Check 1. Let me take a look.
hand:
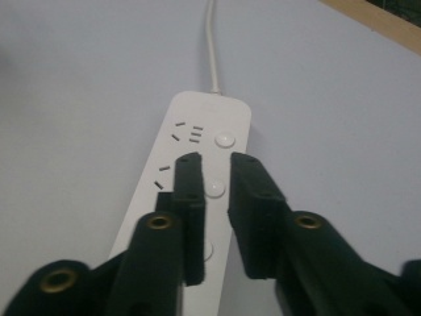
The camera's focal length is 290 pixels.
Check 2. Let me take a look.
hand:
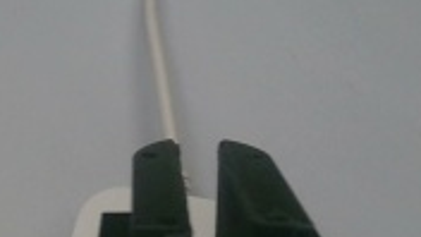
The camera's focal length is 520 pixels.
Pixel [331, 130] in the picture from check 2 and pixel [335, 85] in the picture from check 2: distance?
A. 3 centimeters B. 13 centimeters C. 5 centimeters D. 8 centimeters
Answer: A
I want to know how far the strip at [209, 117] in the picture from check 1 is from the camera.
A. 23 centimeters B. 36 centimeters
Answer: A
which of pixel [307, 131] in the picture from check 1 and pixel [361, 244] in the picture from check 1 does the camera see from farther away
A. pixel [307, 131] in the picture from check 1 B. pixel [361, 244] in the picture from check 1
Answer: A
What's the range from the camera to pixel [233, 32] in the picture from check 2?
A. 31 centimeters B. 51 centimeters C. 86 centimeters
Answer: A
